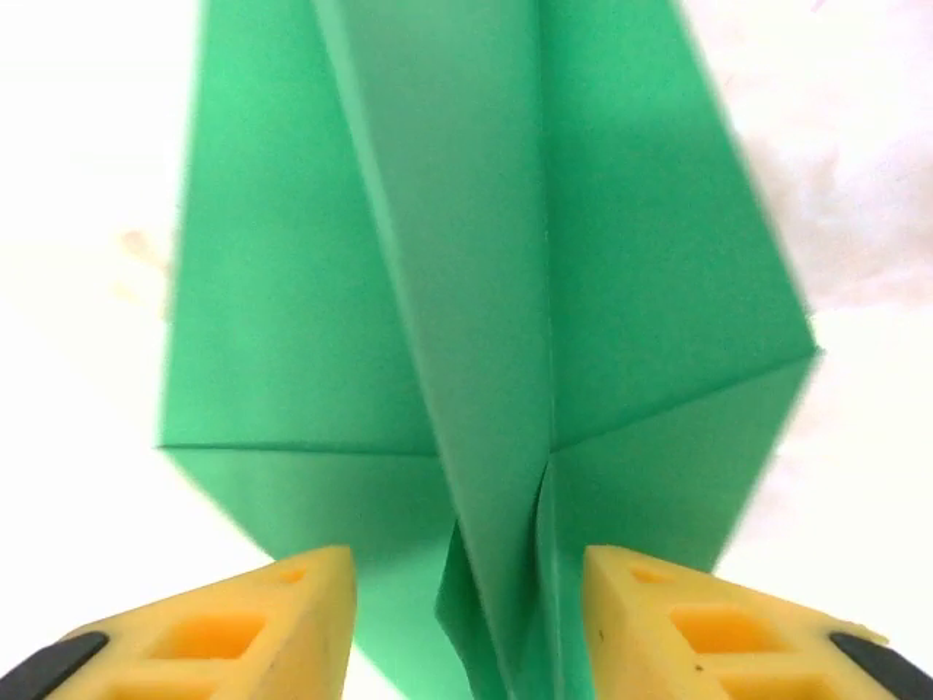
Query: How far does the green paper at pixel (490, 336) sit to either side of the jaws?
Result: right by 0.3 cm
Query: How far in front of the tool tip does the green paper at pixel (490, 336) sit along the approach axis, ignoring sideways offset?
Result: 0.8 cm
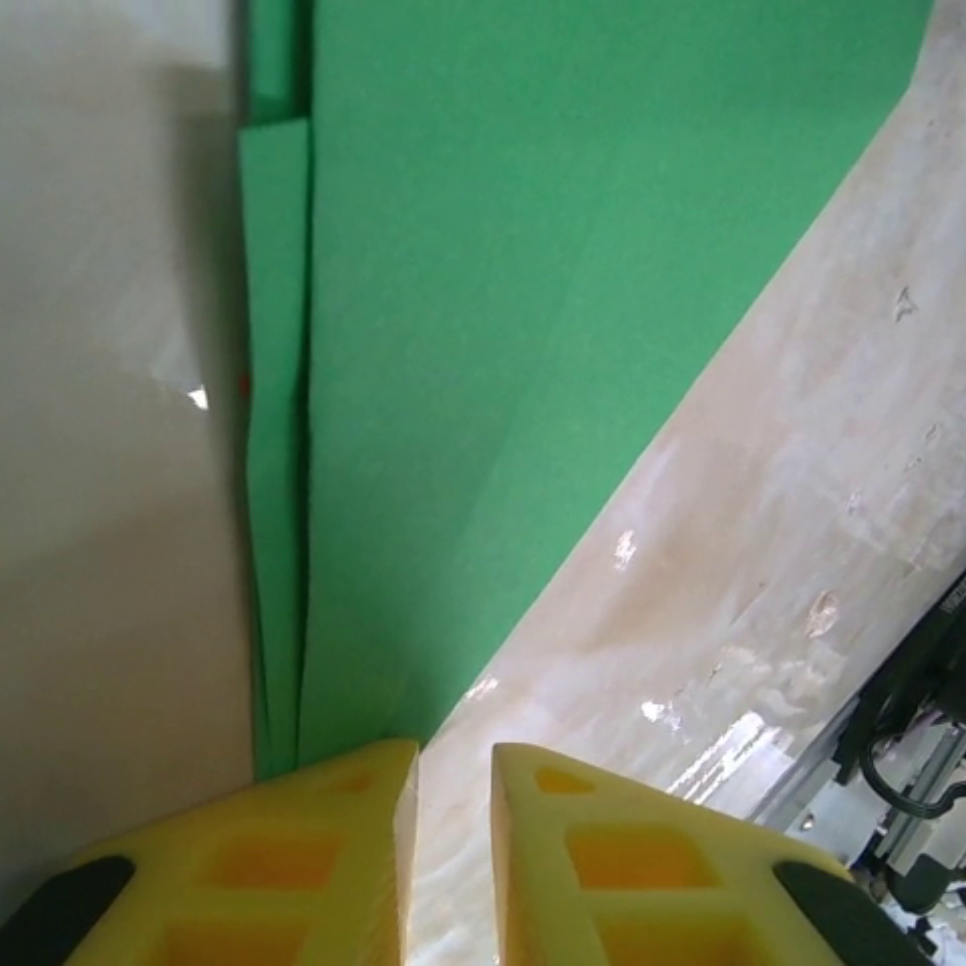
Query: How far does the green sheet at pixel (564, 186) sit to either side of the jaws?
Result: right by 0.9 cm
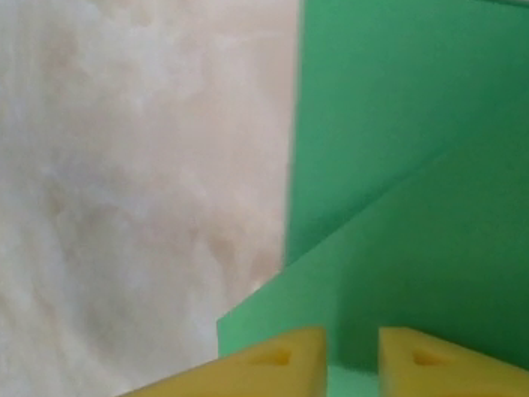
Query: How far does the green paper at pixel (528, 244) sit to either side of the jaws?
Result: right by 2.3 cm
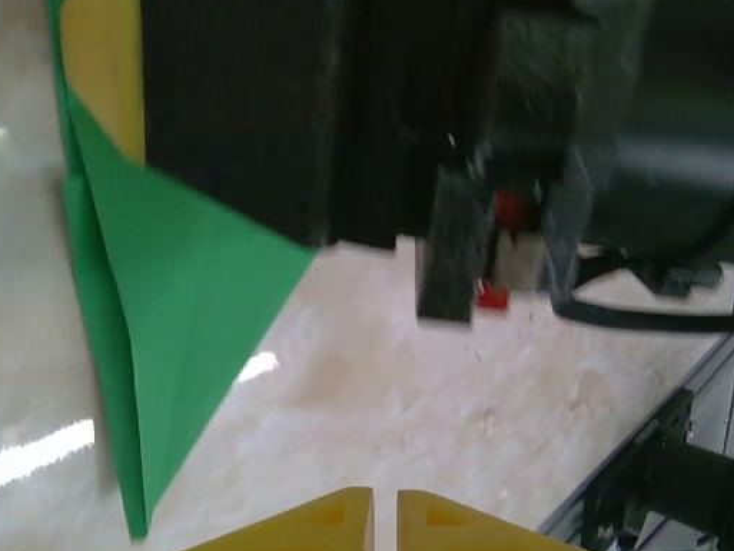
Query: How far does the green paper sheet at pixel (183, 282) sit to either side of the jaws?
Result: left by 5.3 cm
